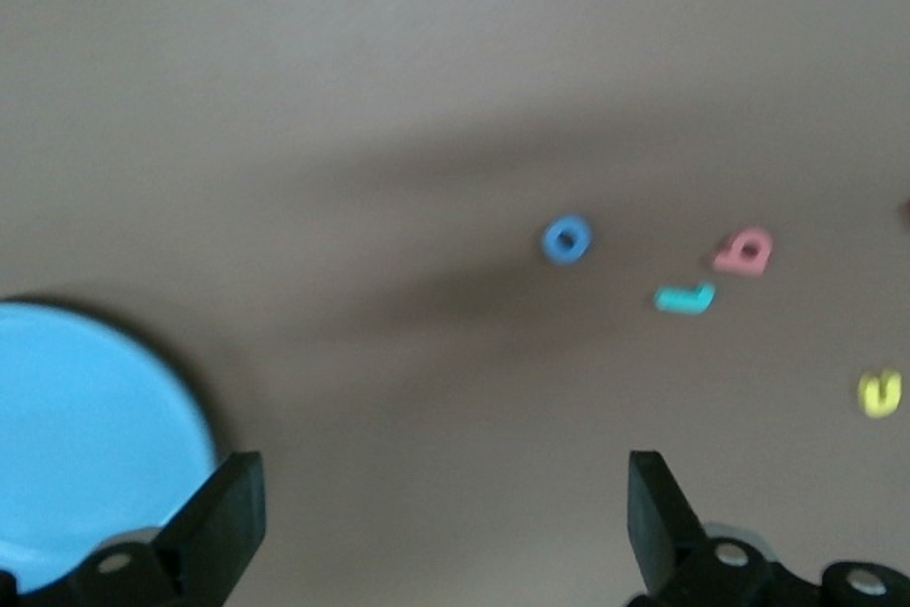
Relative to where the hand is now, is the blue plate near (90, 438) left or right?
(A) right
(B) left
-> (B) left
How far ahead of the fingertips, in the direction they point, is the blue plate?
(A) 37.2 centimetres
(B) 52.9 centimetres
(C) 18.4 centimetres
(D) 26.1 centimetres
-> (C) 18.4 centimetres
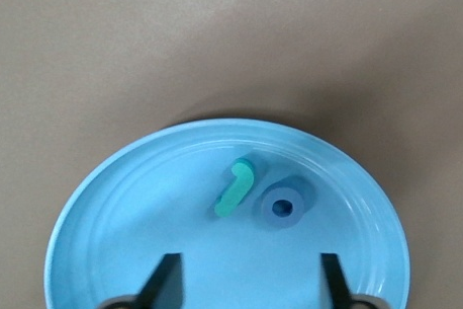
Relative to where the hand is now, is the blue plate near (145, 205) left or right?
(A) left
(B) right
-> (A) left
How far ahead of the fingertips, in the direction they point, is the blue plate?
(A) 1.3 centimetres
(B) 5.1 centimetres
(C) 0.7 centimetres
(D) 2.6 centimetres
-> (B) 5.1 centimetres
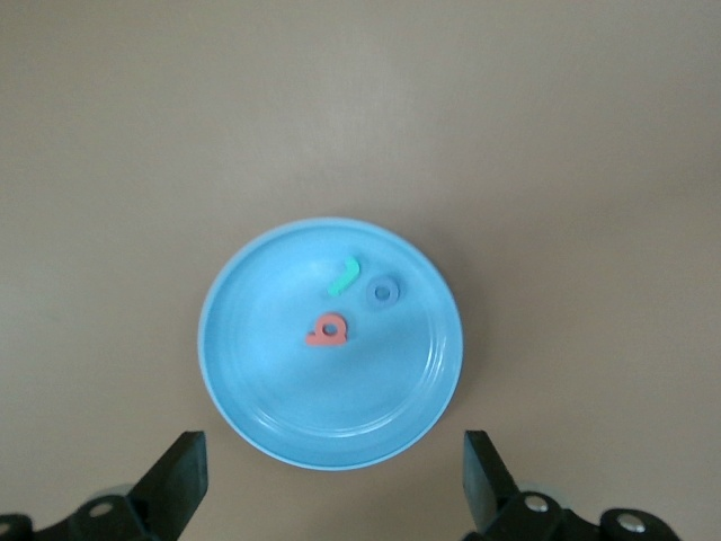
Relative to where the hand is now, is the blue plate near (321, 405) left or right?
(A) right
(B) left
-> (B) left
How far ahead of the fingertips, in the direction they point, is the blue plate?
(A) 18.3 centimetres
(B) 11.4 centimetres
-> (A) 18.3 centimetres
